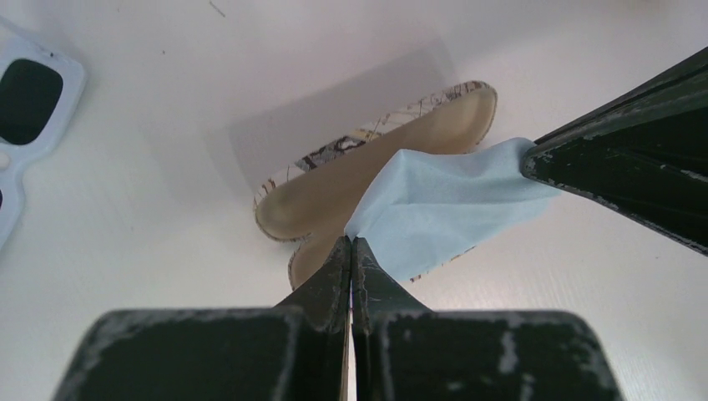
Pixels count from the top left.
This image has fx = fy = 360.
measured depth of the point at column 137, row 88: 0.224 m.
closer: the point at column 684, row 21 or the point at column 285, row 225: The point at column 285, row 225.
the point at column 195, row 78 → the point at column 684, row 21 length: 0.370 m.
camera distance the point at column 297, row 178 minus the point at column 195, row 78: -0.041 m.
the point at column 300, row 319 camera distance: 0.036 m.
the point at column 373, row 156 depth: 0.205 m.
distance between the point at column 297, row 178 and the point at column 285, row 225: 0.043 m.
